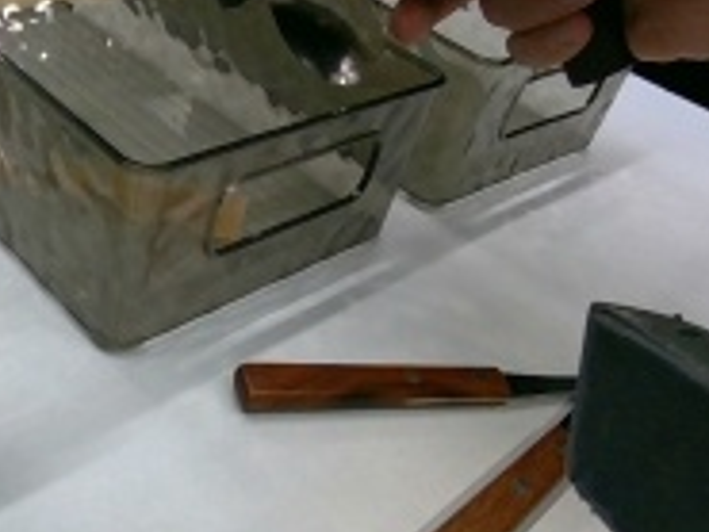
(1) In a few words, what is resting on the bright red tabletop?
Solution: The tabletop is white, not red.
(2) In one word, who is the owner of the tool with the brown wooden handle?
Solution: Indeterminable
(3) Which one's further back, the spot at pixel <373, 388> or pixel <542, 109>?
Solution: I'd go with pixel <542, 109>.
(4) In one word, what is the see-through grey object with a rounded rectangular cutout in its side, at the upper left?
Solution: Bin
